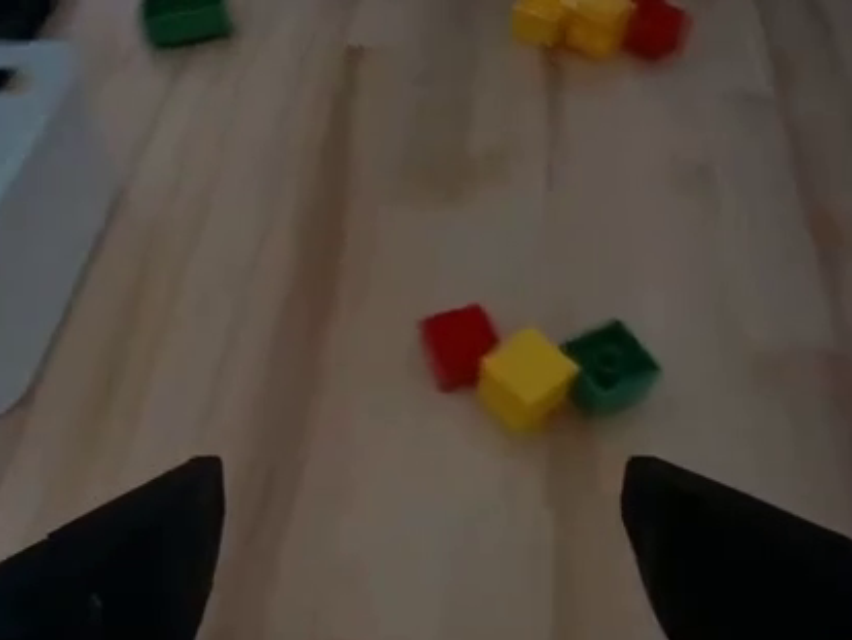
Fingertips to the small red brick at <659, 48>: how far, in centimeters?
It measures 43.3 centimeters.
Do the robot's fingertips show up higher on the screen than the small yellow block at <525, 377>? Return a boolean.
False.
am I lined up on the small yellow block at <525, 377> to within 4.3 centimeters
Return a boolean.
false
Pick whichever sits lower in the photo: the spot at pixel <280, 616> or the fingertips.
The spot at pixel <280, 616> is lower in the photo.
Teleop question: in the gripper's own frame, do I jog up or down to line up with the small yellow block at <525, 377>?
Move down.
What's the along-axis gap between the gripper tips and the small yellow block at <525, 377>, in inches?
The small yellow block at <525, 377>: 6.8 inches.
